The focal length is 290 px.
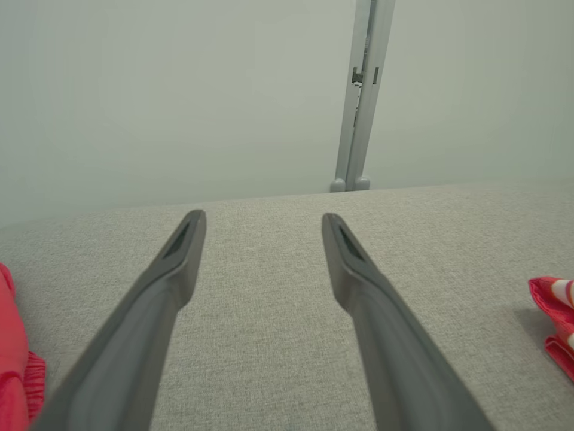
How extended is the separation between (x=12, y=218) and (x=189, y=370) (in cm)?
71.6

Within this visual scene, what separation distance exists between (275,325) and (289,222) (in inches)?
5.60

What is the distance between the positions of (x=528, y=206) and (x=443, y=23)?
0.42m

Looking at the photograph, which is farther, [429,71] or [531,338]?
[429,71]

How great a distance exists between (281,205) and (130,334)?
325 mm

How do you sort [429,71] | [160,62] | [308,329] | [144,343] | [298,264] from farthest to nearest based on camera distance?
[429,71], [160,62], [298,264], [308,329], [144,343]

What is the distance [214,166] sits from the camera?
64.7cm

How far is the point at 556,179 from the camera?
1.658ft

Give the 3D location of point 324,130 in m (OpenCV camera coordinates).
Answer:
(0.084, -0.191, 0.664)

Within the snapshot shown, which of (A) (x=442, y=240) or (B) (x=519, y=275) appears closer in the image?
(B) (x=519, y=275)

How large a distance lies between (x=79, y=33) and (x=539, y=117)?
1.04 m

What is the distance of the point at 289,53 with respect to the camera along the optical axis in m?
0.56

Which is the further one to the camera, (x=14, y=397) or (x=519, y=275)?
(x=519, y=275)

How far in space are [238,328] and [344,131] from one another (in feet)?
1.84

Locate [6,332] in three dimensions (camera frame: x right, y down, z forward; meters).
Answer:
(-0.169, 0.072, 0.155)

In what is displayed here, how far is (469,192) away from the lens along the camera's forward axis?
0.44 m

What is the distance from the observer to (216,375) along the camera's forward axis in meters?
0.18

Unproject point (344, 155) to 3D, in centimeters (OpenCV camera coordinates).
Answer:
(13.4, -14.3, 70.8)

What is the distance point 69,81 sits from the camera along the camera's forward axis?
1.616 feet

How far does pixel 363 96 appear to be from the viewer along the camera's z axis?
0.64m

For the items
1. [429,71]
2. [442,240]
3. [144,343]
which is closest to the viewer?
[144,343]

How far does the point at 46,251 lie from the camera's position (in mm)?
279

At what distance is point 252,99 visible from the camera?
590 mm
